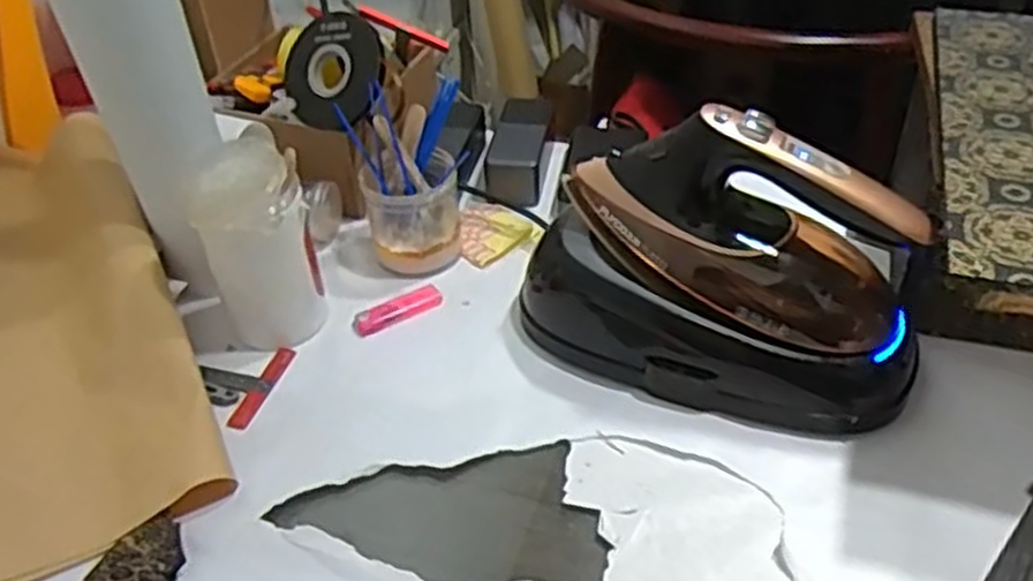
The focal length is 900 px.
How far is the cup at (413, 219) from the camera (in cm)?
82.6
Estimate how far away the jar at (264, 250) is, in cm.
74.9
